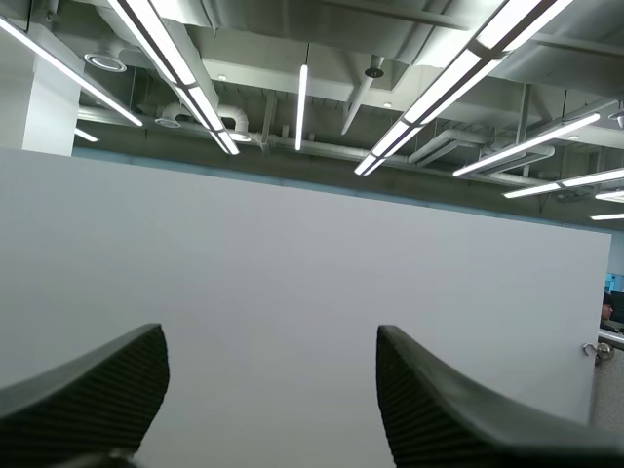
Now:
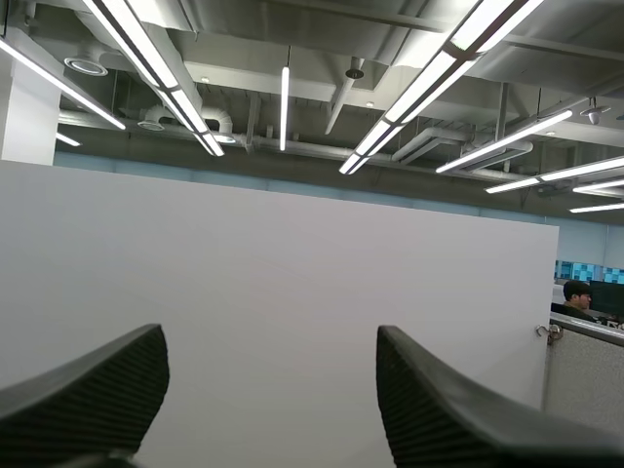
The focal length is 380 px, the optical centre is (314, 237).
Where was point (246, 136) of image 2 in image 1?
[261, 135]
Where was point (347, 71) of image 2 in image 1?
[366, 70]
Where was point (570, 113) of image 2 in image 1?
[598, 116]
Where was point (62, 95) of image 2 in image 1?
[82, 90]
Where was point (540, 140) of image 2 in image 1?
[562, 145]
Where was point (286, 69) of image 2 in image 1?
[304, 67]
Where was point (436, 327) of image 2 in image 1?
[471, 341]
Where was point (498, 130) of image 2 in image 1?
[519, 133]
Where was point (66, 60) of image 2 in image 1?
[87, 56]
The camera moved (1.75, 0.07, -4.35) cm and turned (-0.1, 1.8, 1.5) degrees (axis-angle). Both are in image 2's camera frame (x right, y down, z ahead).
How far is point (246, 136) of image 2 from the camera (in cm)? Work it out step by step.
Same point in image 1: (261, 135)
Lens distortion: small
Corrected for the turn = (261, 135) rotated by (0.1, -1.8, -1.5) degrees = (246, 135)
Disparity in y = 135 - 136 = -1 px, too small to triangulate
Depth by eye ≈ 470.1 cm
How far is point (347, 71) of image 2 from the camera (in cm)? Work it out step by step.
Same point in image 1: (366, 70)
Lens distortion: small
Corrected for the turn = (366, 70) rotated by (0.1, -1.8, -1.5) degrees = (350, 69)
Disparity in x = 350 - 347 = 3 px, too small to triangulate
Depth by eye ≈ 254.2 cm
